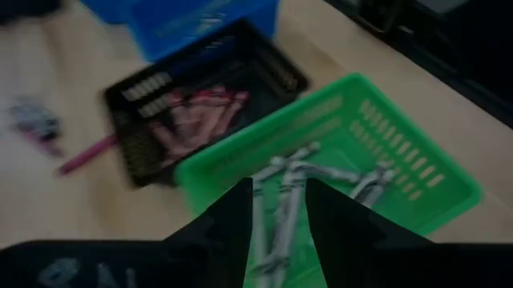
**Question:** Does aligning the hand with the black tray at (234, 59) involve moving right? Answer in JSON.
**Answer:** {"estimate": false}

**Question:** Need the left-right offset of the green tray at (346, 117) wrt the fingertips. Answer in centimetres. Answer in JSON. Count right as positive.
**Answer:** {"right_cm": 6.4}

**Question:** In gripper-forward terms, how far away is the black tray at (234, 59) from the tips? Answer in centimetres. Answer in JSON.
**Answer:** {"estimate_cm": 19.0}

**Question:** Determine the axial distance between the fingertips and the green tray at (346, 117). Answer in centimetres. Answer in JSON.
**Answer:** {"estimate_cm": 11.9}

